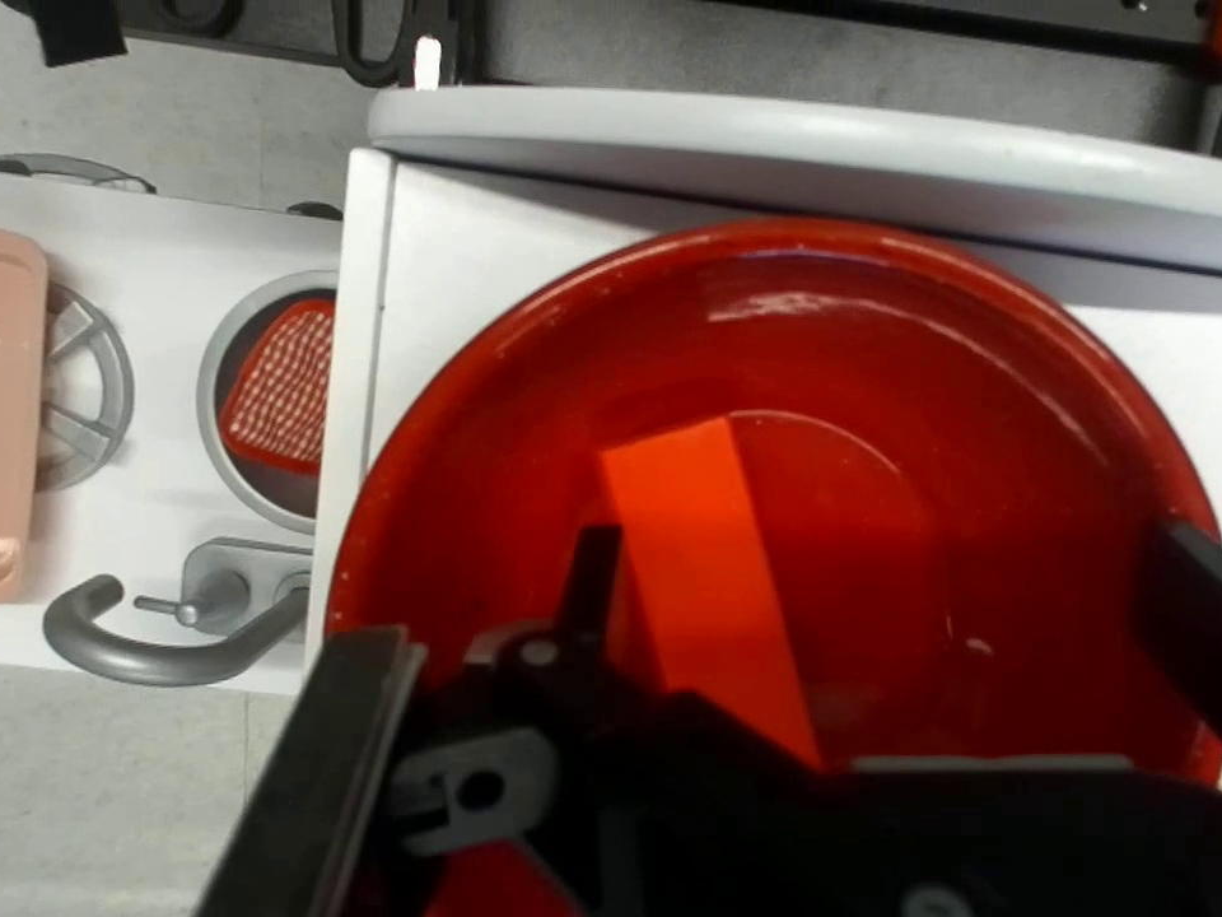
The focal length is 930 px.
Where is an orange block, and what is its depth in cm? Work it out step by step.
Location: (717, 575)
Edges: (641, 622), (775, 586)
Apparent size = sqrt((775 - 641)^2 + (622 - 586)^2) = 139 px
Actual size: about 2.9 cm
Distance from the camera = focal length * actual size / apparent size = 930 * 2.9 / 139 = 19.4 cm
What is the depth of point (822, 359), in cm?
19.0
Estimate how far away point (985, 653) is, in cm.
19.8
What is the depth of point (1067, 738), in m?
0.18
